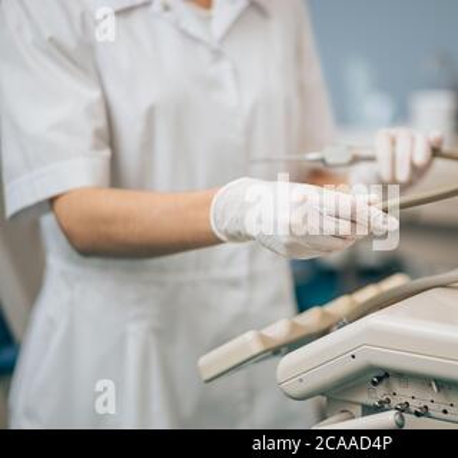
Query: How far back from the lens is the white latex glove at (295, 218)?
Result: 128 cm
